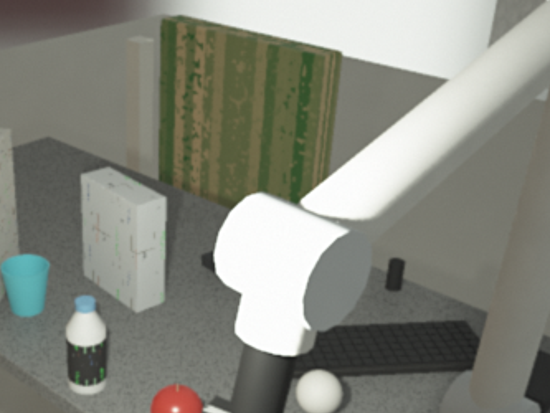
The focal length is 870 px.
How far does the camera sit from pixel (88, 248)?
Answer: About 1.57 m.
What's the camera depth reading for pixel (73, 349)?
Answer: About 1.25 m.
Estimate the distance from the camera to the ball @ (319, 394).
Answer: About 1.26 m.
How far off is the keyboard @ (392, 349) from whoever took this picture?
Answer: About 1.44 m.
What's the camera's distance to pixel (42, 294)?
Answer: About 1.46 m.
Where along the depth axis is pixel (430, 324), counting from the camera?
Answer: About 1.52 m.
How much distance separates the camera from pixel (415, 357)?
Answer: About 1.43 m.
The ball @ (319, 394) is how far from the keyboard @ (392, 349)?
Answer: About 0.23 m.
